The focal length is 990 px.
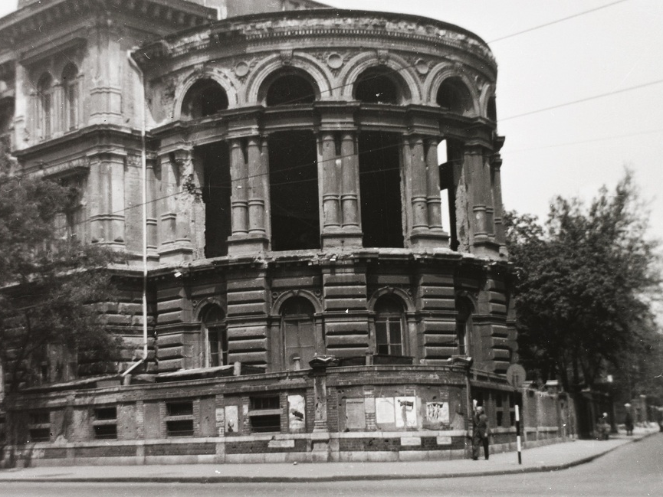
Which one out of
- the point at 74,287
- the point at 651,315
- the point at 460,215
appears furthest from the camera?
the point at 651,315

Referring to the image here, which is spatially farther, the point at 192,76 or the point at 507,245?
the point at 507,245

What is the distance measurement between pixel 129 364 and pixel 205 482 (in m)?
14.5

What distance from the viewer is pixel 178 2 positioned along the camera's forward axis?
1634 inches

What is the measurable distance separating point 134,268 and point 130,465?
974cm

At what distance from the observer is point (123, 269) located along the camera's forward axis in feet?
126

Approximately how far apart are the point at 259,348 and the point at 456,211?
10079 mm

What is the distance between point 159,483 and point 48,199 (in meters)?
13.9

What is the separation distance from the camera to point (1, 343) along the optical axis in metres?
34.5

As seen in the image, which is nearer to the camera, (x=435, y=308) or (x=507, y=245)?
(x=435, y=308)

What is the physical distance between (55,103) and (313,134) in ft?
36.7

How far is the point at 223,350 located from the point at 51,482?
38.6 feet

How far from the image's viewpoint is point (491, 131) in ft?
134

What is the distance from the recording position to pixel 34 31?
1645 inches

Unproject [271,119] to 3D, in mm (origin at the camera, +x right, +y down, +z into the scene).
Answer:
(-2267, -4911, 37574)

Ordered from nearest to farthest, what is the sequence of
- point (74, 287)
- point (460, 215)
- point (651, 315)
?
1. point (74, 287)
2. point (460, 215)
3. point (651, 315)

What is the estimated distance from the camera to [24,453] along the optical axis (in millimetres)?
34776

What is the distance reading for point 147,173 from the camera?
40120 mm

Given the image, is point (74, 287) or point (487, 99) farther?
point (487, 99)

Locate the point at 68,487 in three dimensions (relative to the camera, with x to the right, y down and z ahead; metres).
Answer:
(-6.45, 5.87, 24.27)

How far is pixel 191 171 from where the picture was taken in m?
39.4

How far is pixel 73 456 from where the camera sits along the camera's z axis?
1315 inches

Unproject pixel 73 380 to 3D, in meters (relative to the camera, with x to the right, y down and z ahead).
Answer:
(-9.64, 4.94, 37.04)
